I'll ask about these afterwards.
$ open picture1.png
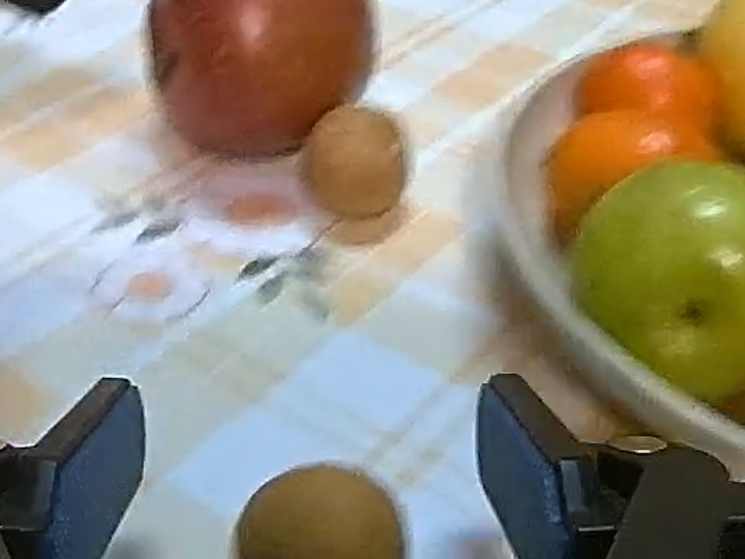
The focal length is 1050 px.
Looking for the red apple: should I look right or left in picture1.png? left
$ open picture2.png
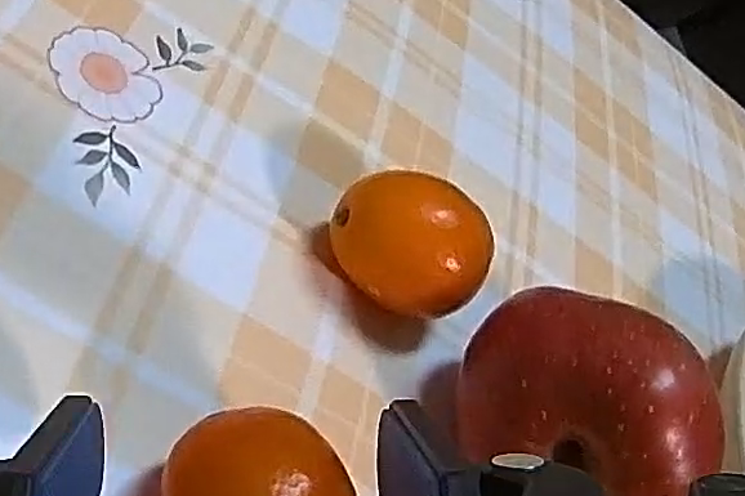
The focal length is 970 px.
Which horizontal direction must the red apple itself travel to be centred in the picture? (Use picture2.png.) left
